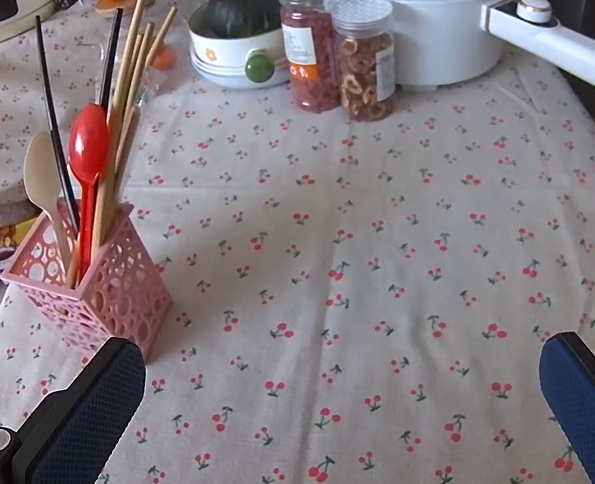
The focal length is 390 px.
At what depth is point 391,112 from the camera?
47.2 cm

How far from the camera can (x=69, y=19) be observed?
601 millimetres

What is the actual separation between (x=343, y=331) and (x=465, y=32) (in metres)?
0.326

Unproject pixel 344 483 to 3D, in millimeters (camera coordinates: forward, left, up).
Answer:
(257, -25, -147)

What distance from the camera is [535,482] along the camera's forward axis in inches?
9.05

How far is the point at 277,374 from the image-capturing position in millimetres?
313

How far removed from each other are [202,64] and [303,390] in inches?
15.47

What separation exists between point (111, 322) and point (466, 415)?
0.235 m

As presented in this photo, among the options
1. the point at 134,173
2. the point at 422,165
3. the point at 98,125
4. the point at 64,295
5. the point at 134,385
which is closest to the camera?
the point at 134,385

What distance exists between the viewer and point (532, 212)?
0.367m

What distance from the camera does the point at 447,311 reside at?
32.3cm

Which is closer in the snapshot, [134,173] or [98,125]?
[98,125]

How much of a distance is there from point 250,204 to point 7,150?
0.512 m

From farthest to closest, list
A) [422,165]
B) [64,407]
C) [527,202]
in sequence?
[422,165], [527,202], [64,407]

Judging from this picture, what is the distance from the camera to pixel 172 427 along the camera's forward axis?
295 mm

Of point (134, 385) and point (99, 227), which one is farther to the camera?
point (99, 227)

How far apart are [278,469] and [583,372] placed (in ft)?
0.747

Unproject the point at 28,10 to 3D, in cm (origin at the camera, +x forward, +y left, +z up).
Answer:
(57.4, 43.2, 34.1)

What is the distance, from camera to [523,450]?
9.68 inches

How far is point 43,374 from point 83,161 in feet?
0.663

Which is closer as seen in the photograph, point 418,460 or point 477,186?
point 418,460

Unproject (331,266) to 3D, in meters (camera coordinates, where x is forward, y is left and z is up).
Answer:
(0.366, -0.027, -0.019)

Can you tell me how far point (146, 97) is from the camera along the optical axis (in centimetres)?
55.3
